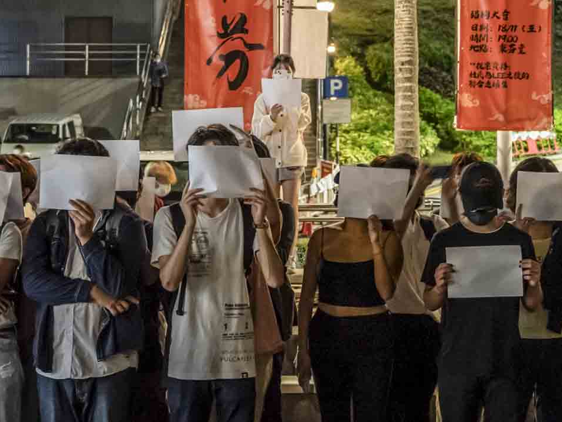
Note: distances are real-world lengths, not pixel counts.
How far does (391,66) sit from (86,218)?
3475 centimetres

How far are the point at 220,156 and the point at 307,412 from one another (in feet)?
13.8

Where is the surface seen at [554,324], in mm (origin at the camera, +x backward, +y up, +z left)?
(-7624, -676, -1634)

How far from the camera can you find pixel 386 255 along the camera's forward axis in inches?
279

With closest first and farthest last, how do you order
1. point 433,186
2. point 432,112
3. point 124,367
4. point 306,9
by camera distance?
point 124,367 < point 306,9 < point 433,186 < point 432,112

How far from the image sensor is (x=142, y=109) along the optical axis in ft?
121

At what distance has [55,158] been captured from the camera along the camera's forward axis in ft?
21.6

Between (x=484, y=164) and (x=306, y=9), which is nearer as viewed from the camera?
(x=484, y=164)

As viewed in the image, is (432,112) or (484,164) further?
(432,112)

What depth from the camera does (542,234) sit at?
7.81 meters

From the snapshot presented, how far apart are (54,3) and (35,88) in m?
5.00

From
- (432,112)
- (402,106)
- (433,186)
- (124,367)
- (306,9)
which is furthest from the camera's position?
(432,112)

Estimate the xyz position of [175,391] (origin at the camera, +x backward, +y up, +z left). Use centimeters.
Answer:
(-669, -95, 55)

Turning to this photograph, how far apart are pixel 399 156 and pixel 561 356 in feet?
5.16

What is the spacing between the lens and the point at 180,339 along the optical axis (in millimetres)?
6661

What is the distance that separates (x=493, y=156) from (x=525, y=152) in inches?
83.1

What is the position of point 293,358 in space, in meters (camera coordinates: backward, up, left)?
(-11.20, -1.29, -0.11)

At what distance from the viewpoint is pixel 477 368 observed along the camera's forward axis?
6.94m

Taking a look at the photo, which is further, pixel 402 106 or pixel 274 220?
pixel 402 106

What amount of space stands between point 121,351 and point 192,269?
22.4 inches

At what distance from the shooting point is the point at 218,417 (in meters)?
6.74

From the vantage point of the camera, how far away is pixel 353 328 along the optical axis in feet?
22.9

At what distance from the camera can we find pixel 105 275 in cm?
652
